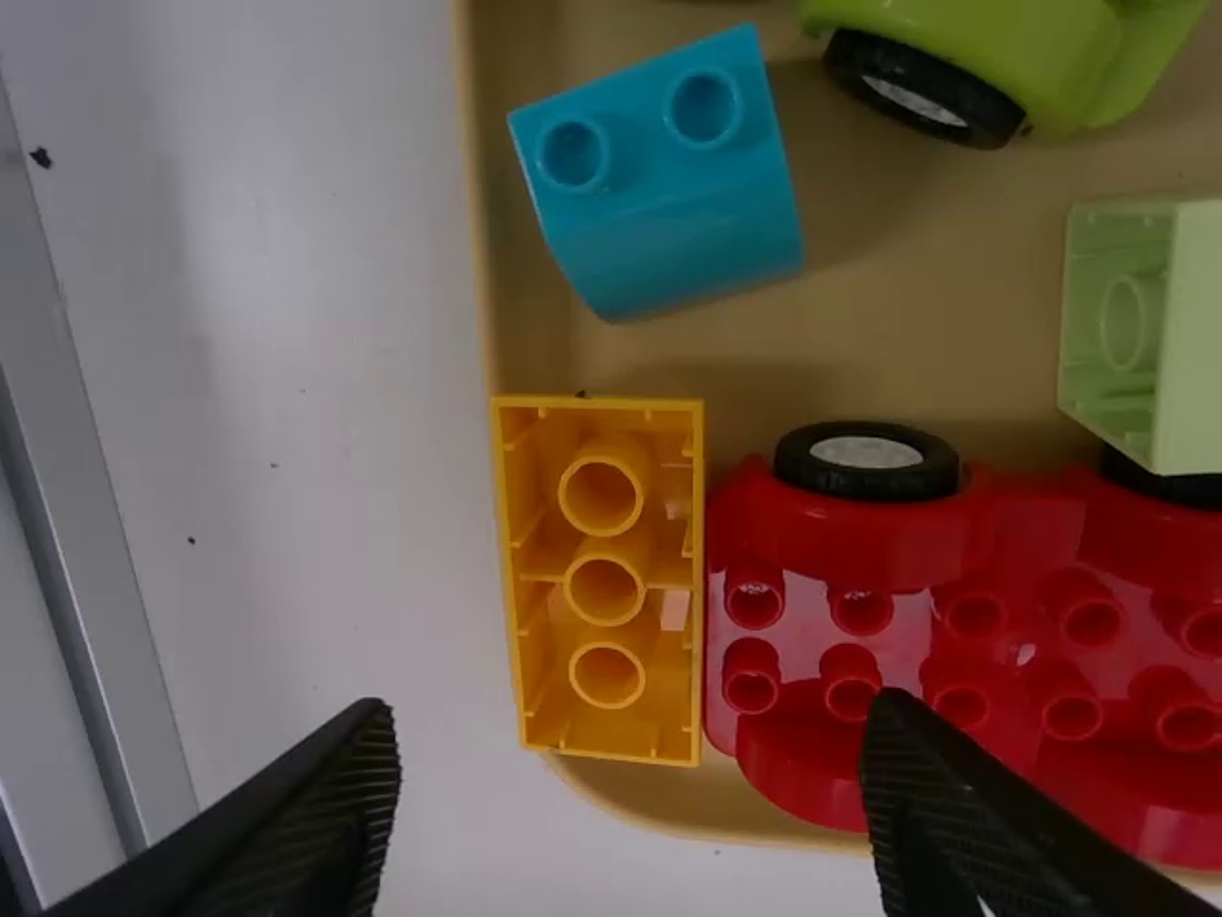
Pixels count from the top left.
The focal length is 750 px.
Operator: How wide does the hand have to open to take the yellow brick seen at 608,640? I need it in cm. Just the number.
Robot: 3.3
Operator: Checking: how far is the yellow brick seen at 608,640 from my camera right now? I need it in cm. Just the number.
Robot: 12.3
